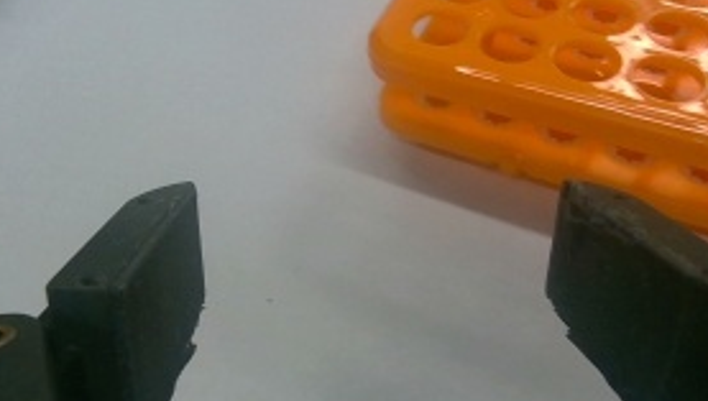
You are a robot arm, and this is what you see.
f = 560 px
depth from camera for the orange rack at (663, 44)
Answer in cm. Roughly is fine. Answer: 17 centimetres.
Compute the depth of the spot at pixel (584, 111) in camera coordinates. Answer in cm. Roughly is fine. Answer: 16 centimetres.
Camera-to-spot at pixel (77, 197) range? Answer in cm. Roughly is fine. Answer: 21 centimetres.
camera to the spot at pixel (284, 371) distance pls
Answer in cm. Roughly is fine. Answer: 16 centimetres.
